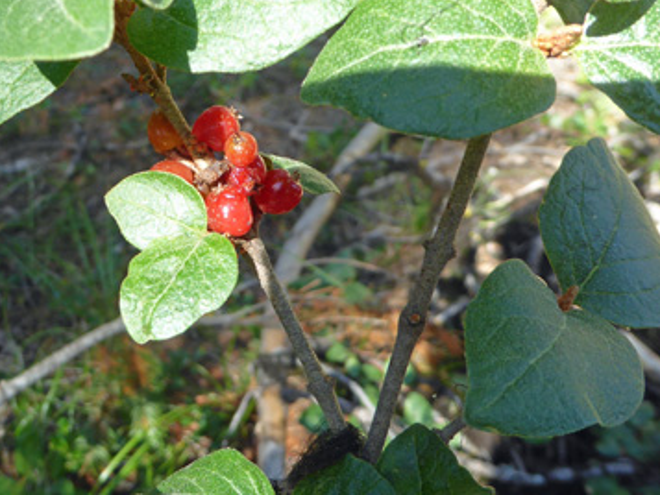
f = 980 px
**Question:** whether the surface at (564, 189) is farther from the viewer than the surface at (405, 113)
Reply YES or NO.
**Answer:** YES

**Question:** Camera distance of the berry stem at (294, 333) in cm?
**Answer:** Around 14.1 centimetres

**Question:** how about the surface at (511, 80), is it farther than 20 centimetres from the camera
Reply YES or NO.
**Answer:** NO

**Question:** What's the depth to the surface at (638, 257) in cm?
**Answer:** Around 14.3 centimetres

